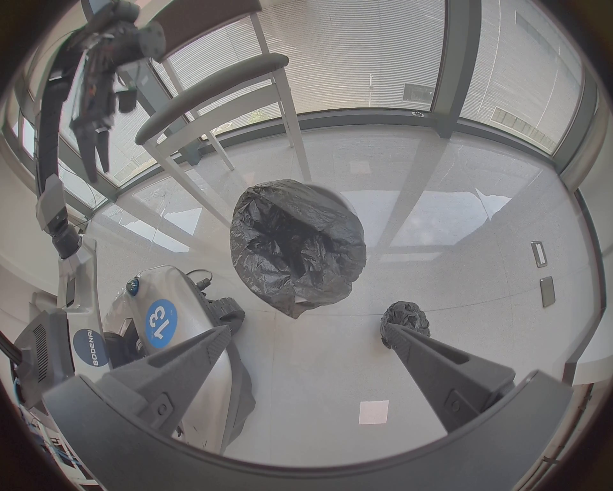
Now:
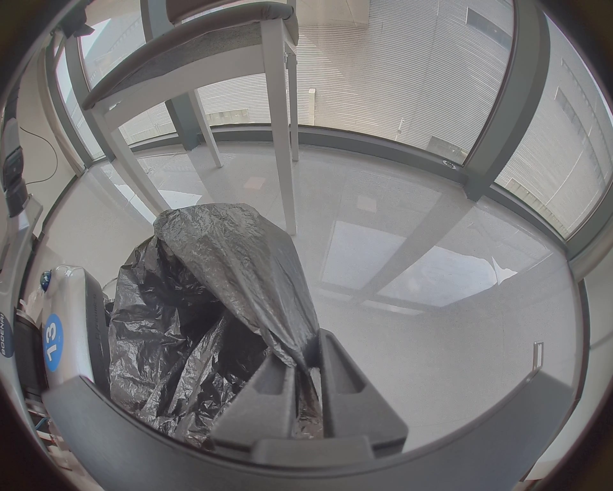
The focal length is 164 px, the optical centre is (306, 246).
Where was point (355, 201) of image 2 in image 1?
[349, 164]
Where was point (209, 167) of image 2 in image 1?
[222, 172]
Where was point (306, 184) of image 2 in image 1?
[308, 162]
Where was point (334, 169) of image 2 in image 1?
[325, 145]
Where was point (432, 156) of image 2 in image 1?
[401, 111]
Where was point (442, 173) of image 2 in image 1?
[412, 123]
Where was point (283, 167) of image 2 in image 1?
[300, 154]
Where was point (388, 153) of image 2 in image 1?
[363, 120]
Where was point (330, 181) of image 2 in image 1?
[325, 155]
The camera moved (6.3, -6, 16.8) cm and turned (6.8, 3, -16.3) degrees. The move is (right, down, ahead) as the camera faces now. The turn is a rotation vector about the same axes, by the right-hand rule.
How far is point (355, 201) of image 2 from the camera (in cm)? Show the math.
Same point in image 1: (349, 164)
Lens distortion: small
Corrected for the turn = (349, 164) rotated by (-6.8, -3, 16.3) degrees = (356, 201)
Shift in x = 356 - 355 = 1 px, too small to triangulate
Depth by eye ≈ 48.8 cm
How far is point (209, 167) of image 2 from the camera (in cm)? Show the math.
Same point in image 1: (222, 172)
Lens distortion: too large to triangulate
Depth by eye ≈ 62.2 cm
